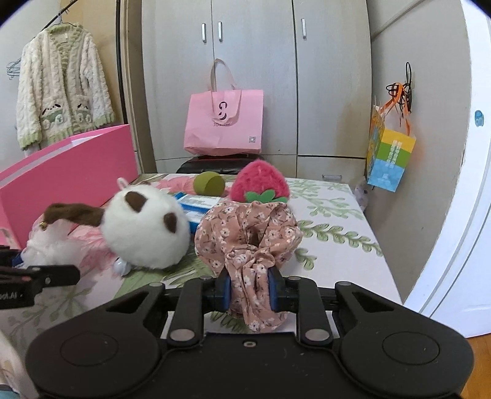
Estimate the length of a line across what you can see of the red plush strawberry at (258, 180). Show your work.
Physical size ≈ 5.5 cm
Edge pixels: (234, 180), (286, 181)
Apparent size = √((286 − 234)² + (181 − 180)²) = 52 px
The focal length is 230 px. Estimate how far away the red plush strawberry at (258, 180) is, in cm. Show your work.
Depth = focal length × physical size / apparent size = 230 × 5.5 / 52 = 24.3 cm
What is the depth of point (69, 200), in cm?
24.6
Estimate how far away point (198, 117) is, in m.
0.846
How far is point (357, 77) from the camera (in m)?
0.774
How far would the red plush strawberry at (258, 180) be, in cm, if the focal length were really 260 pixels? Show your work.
Depth = focal length × physical size / apparent size = 260 × 5.5 / 52 = 27.5 cm
